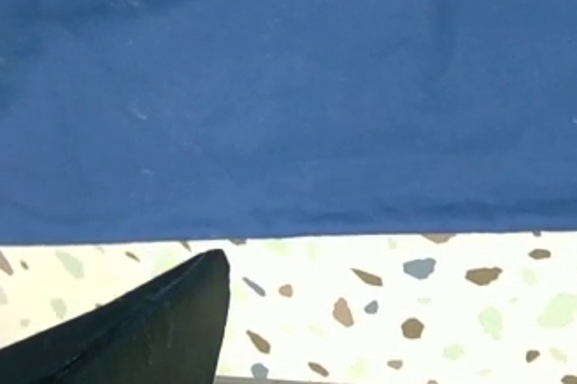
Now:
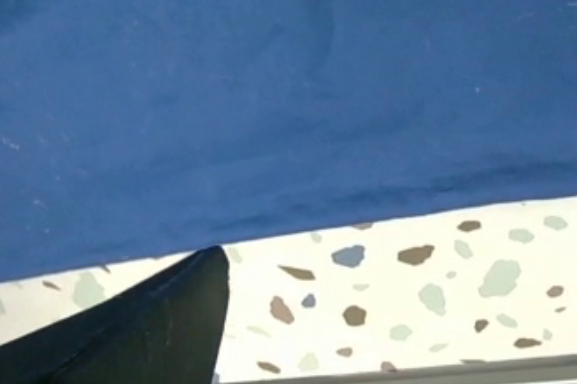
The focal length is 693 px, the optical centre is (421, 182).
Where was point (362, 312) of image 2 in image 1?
[420, 326]
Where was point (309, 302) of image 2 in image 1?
[371, 308]
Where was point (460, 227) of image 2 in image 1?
[531, 253]
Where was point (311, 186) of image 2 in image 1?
[403, 191]
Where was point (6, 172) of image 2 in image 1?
[126, 140]
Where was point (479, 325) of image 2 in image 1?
[531, 355]
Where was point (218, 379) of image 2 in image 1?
[264, 375]
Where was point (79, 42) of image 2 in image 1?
[223, 31]
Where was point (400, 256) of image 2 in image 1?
[468, 275]
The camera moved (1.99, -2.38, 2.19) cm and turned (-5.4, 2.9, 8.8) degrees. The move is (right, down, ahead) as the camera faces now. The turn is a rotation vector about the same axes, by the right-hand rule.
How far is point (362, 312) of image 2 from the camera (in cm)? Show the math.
Match in image 1: (420, 326)
Lens distortion: small
With the camera's turn undone = (420, 326) rotated by (5.4, -2.9, -8.8) degrees = (402, 260)
Parallax in y = 260 − 312 = -52 px
Pixels from centre = 260 − 182 = 78 px
Depth = (focal length × move down − pixels from centre × move ahead) ÷ parallax = (693 × (-2.38) − 78 × 2.19) ÷ (-52) = (-1649.34 − 170.82) ÷ (-52) = -1820.16 ÷ (-52) = 35.0 cm
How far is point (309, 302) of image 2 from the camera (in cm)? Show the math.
Match in image 1: (371, 308)
Lens distortion: small
With the camera's turn undone = (371, 308) rotated by (5.4, -2.9, -8.8) degrees = (351, 251)
Parallax in y = 251 − 302 = -51 px
Pixels from centre = 251 − 182 = 69 px
Depth = (focal length × move down − pixels from centre × move ahead) ÷ parallax = (693 × (-2.38) − 69 × 2.19) ÷ (-51) = (-1649.34 − 151.11) ÷ (-51) = -1800.45 ÷ (-51) = 35.3 cm
